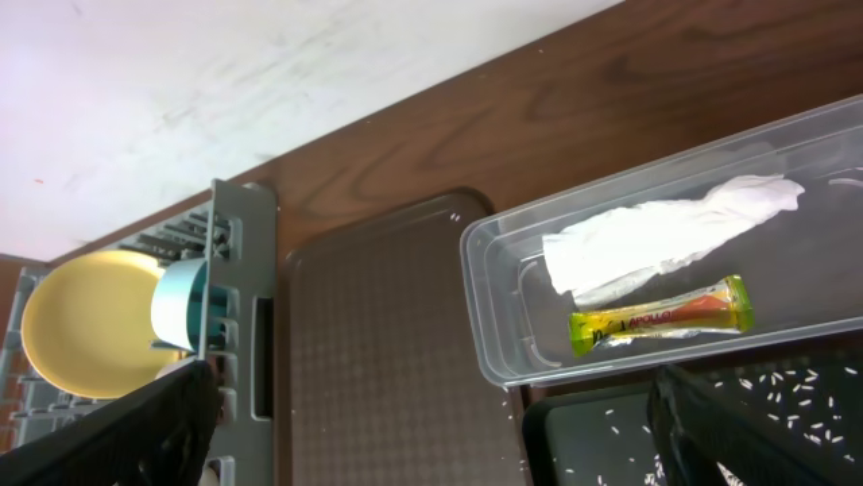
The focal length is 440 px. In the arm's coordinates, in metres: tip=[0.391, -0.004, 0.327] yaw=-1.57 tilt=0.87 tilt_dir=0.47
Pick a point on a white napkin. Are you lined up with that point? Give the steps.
White napkin: pixel (642, 240)
Going straight down, the gripper lands at: (613, 391)
Gap right in the picture ≈ 0.040 m
Gap up in the picture ≈ 0.119 m
Picture right, in the arm's axes = (cos(yaw), sin(yaw)) = (cos(-1.57), sin(-1.57)) = (0.001, -1.000)
Picture up, in the arm's axes = (-sin(yaw), cos(yaw)) = (1.000, 0.001)
Move = gap right × picture right + gap up × picture up = 0.040 × (0.001, -1.000) + 0.119 × (1.000, 0.001) = (0.119, -0.040) m
New position = tip + move = (0.391, -0.004) + (0.119, -0.040) = (0.510, -0.044) m
Length of the move = √(0.119² + (-0.040)²) = 0.126 m
Lined up (within 0.02 m)? 0.126 ≥ 0.02, so no
